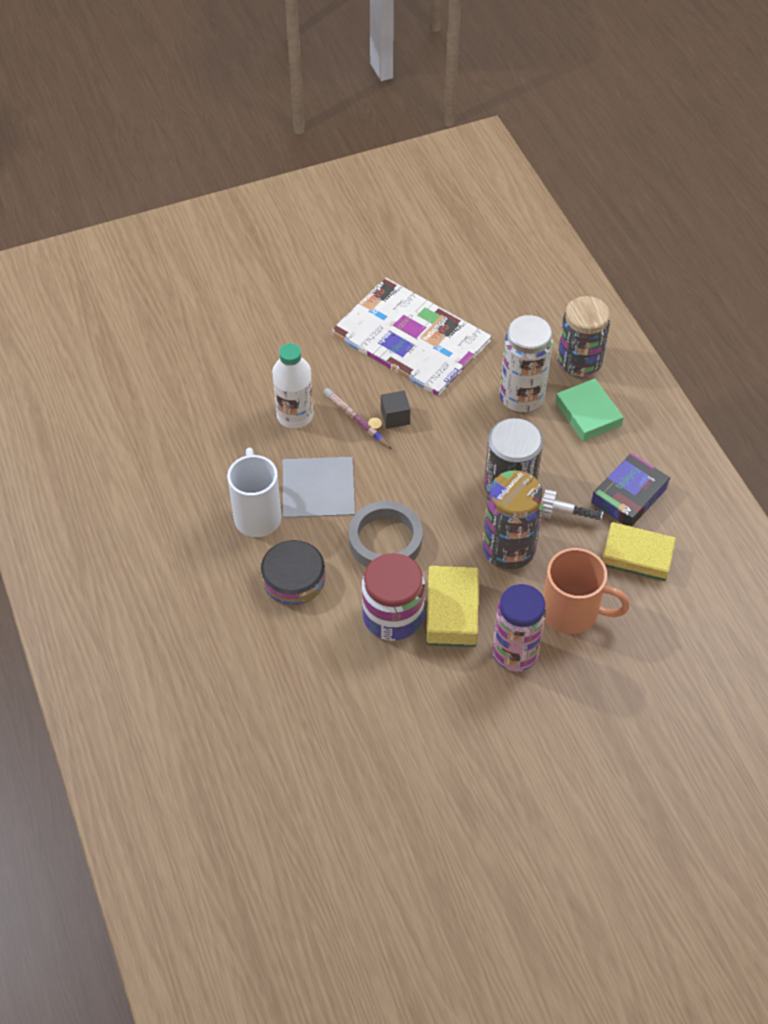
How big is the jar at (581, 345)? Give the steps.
Real size ~ 11.8 cm
Endpoints: (577, 375), (590, 297)
Apparent size = sqrt((590 - 577)**2 + (375 - 297)**2) = 79 px
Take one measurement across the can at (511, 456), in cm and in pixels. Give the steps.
Real size ~ 7.1 cm
Endpoints: (487, 454), (540, 459)
Apparent size = sqrt((540 - 487)**2 + (459 - 454)**2) = 53 px
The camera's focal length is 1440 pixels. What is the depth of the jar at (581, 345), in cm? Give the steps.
Depth = focal length * real size / apparent size = 1440 * 11.8 / 79 = 215.1 cm
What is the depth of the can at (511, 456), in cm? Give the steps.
Depth = focal length * real size / apparent size = 1440 * 7.1 / 53 = 192.9 cm
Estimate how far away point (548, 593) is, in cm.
184.8
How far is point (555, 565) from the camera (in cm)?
186.5
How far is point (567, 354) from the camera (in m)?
2.102
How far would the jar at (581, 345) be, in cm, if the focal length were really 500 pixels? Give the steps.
Depth = focal length * real size / apparent size = 500 * 11.8 / 79 = 74.7 cm
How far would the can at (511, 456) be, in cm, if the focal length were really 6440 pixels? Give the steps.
Depth = focal length * real size / apparent size = 6440 * 7.1 / 53 = 862.7 cm
